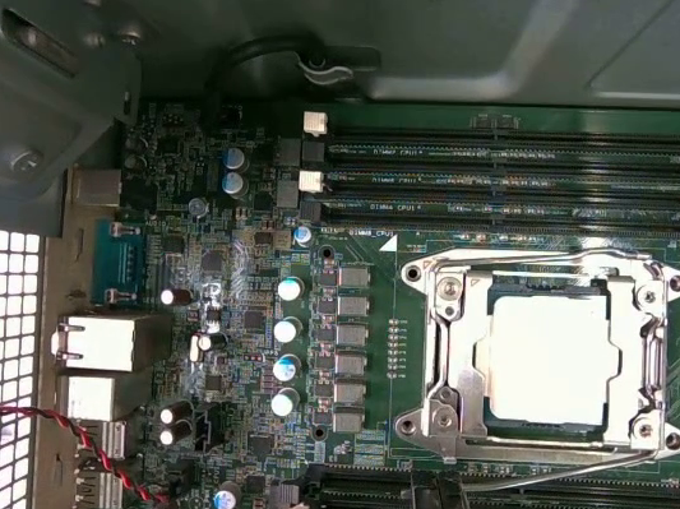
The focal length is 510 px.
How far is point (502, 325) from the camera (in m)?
0.176
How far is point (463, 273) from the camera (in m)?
0.180
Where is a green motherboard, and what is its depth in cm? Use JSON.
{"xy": [218, 243], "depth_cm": 19.1}
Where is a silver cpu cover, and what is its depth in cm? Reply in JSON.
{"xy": [545, 345], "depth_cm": 17.5}
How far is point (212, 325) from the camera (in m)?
0.191
